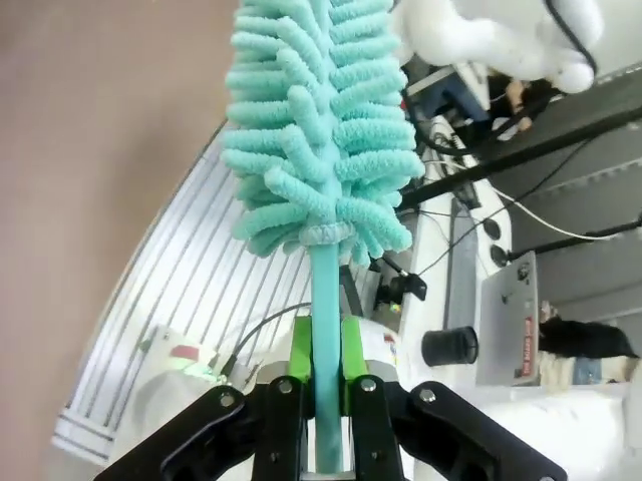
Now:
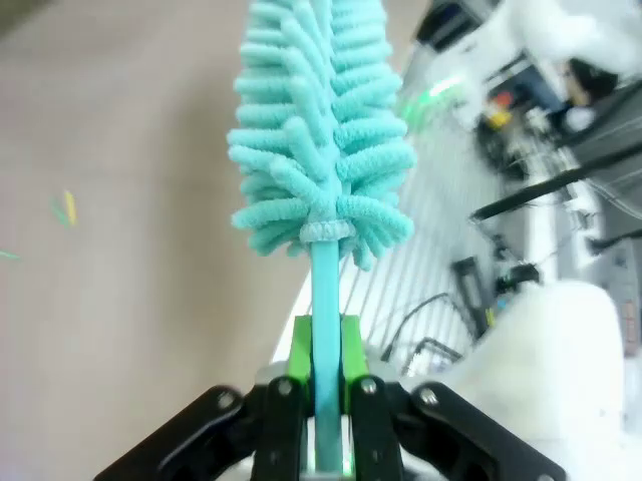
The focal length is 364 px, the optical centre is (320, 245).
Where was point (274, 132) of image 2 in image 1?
moved
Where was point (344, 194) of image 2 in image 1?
moved
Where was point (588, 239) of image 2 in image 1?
[494, 251]
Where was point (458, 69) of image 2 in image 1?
hidden
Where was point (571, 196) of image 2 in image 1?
[474, 206]
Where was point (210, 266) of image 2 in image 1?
[27, 275]
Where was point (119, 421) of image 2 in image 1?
out of view
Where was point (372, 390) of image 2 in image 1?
on the gripper
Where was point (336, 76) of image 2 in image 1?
moved
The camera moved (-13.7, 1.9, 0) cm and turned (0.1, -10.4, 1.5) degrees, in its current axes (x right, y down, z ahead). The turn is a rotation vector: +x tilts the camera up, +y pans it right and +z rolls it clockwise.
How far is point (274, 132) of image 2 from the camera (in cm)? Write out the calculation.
Match in image 1: it moved, so can't triangulate
Estimated depth ≈ 11.9 cm
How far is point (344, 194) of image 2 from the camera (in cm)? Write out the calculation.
Match in image 1: it moved, so can't triangulate
Estimated depth ≈ 12.4 cm
